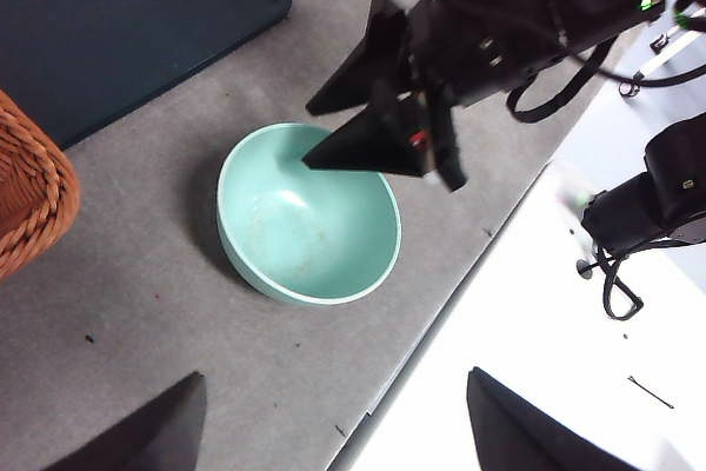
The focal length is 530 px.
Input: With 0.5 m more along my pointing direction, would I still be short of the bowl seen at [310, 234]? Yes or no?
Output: No.
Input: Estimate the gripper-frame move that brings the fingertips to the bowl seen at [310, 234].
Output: Left by 0.021 m, then down by 0.045 m, then forward by 0.247 m.
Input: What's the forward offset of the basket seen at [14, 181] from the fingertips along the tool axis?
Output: About 0.158 m.
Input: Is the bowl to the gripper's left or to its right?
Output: Left.
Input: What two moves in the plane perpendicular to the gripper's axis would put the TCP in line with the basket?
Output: Left by 0.162 m, then up by 0.012 m.
